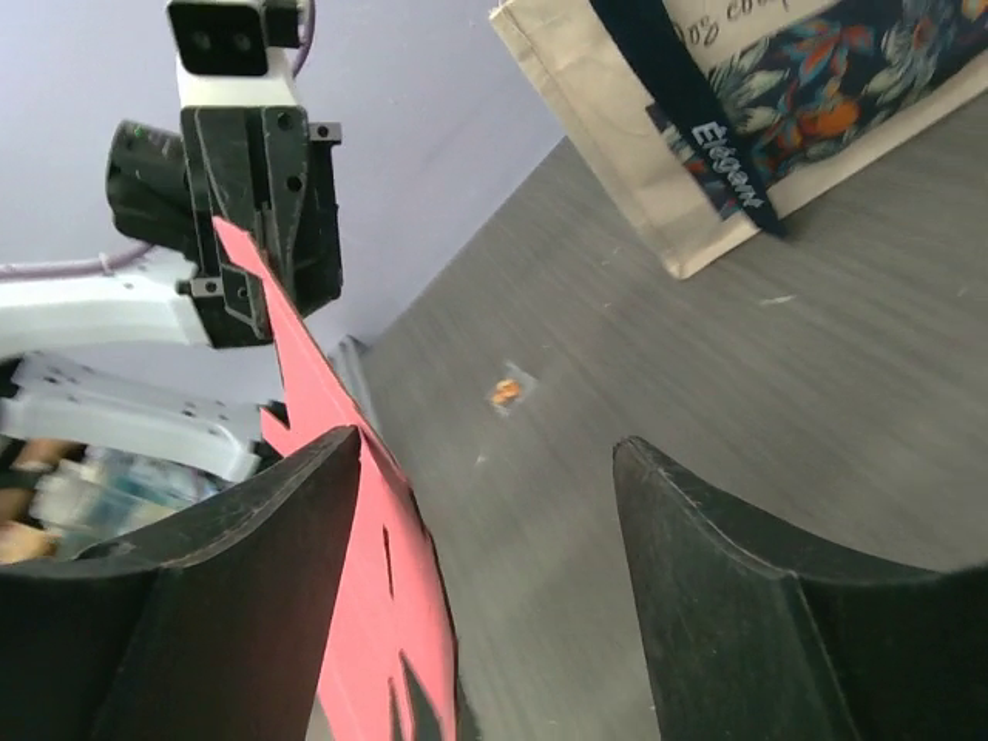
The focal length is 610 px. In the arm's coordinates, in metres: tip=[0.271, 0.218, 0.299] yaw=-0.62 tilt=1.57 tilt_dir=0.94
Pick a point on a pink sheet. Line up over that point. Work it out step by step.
Pink sheet: at (392, 616)
Where the gripper would land: (806, 675)
Gap right in the picture ≈ -0.068 m
Gap up in the picture ≈ -0.019 m (measured in the arm's xy plane; from this camera angle, the point appears above the landing spot)
Picture right, in the arm's axes = (cos(yaw), sin(yaw)) = (cos(-0.62), sin(-0.62)) = (0.814, -0.581)
Picture up, in the arm's axes = (-sin(yaw), cos(yaw)) = (0.581, 0.814)
Move = gap right × picture right + gap up × picture up = -0.068 × (0.814, -0.581) + (-0.019) × (0.581, 0.814) = (-0.066, 0.024) m
New position = tip + move = (0.271, 0.218) + (-0.066, 0.024) = (0.205, 0.242) m
Length of the move = √((-0.066)² + 0.024²) = 0.070 m
Lined up already (within 0.02 m)? 0.070 ≥ 0.02, so no
